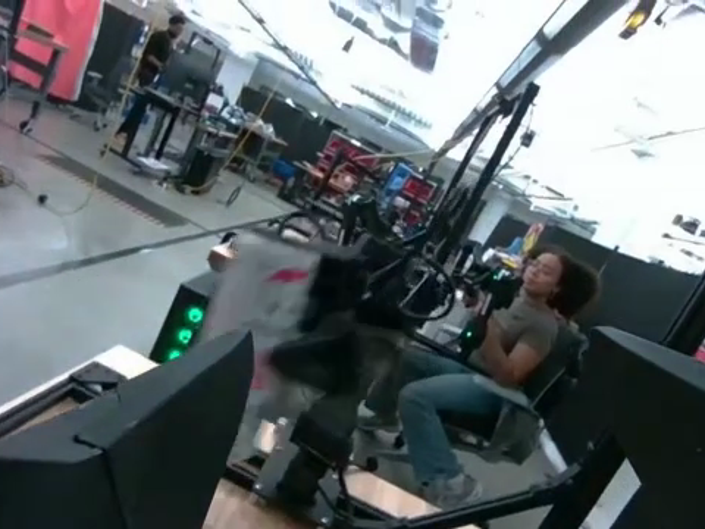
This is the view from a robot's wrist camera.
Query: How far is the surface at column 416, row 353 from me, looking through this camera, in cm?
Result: Around 209.5 cm
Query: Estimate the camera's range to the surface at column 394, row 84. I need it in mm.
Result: Around 5412 mm
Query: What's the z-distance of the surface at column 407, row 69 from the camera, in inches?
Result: Around 210.9 in
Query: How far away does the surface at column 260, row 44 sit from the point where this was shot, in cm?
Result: Around 557.3 cm
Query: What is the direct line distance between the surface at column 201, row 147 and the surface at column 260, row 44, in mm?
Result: Around 1368 mm
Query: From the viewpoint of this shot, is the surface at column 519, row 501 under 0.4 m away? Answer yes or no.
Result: No
